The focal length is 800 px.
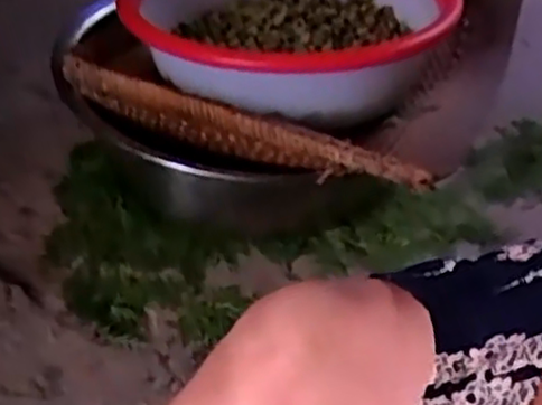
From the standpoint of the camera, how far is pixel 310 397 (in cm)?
33.2

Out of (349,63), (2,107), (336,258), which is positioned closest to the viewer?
(349,63)

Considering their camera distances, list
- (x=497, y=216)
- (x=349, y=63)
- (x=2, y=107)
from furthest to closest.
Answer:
1. (x=2, y=107)
2. (x=497, y=216)
3. (x=349, y=63)

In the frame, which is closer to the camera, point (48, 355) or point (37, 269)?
point (48, 355)

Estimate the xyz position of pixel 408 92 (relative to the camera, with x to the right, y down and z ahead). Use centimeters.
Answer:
(15.3, -12.4, 90.0)

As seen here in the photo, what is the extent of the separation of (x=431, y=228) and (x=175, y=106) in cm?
35.6

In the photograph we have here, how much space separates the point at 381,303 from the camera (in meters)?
0.353

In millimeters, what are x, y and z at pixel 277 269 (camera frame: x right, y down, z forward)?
(7, 73, 882)

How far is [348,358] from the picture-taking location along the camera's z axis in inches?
13.18

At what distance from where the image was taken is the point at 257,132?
726mm

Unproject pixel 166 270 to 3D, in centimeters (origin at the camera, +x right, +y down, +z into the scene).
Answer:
(-11.2, 7.2, 85.7)

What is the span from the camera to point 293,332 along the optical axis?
1.117 feet

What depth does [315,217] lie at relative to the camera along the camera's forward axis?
877mm

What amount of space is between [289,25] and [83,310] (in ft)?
1.237

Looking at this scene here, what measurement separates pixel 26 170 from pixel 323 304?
718 millimetres

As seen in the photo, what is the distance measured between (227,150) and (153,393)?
0.788 feet

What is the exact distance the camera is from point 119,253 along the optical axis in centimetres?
87.8

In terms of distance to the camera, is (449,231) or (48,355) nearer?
(48,355)

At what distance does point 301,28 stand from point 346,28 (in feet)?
0.187

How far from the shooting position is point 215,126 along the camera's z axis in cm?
75.3

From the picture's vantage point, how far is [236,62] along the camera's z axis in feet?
2.378

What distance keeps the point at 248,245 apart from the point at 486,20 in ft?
1.318

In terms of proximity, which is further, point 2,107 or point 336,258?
point 2,107
